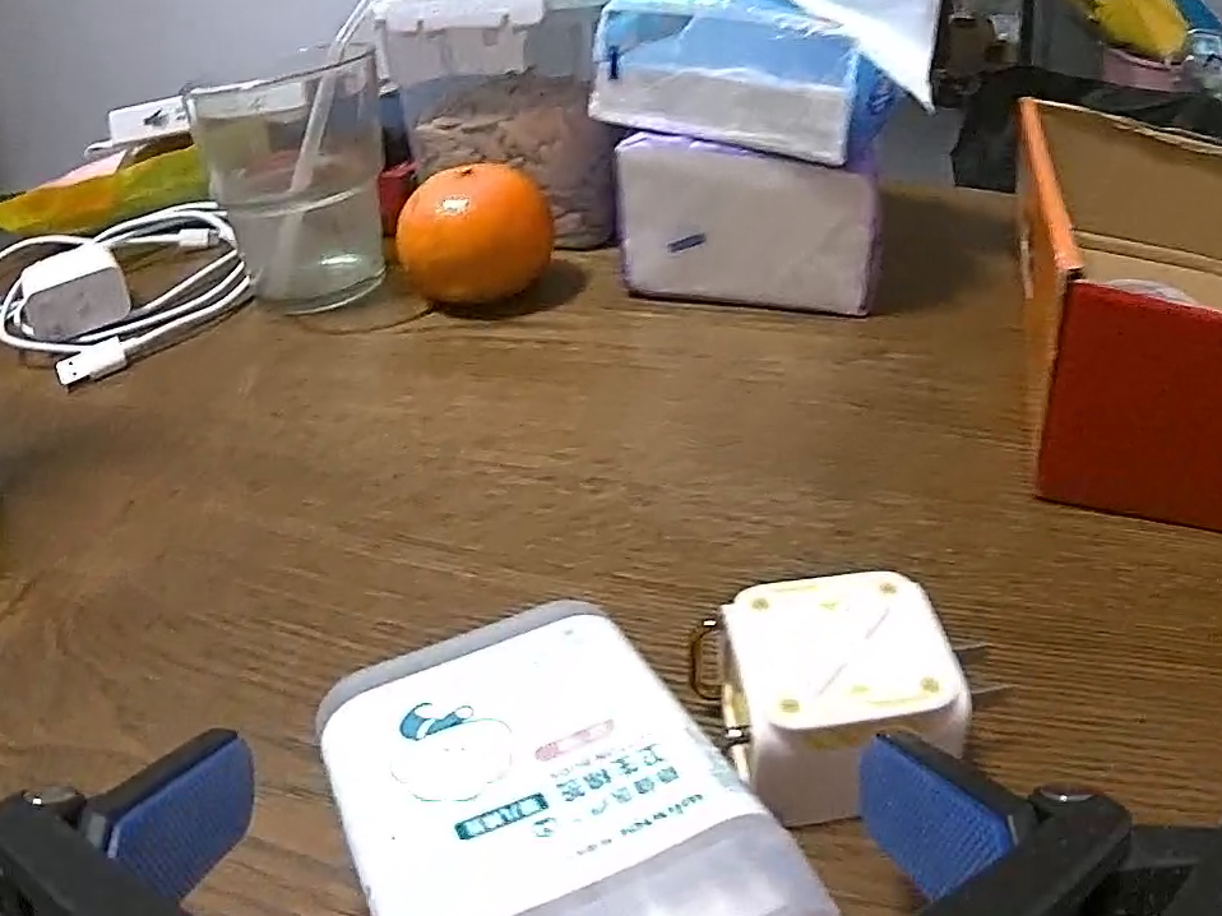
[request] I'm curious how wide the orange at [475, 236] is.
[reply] about 6.3 cm
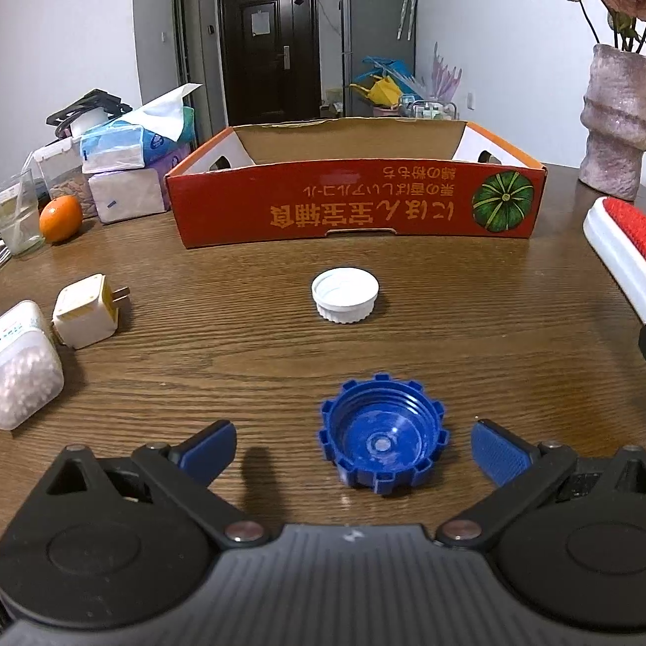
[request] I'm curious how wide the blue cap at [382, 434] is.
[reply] about 5.0 cm
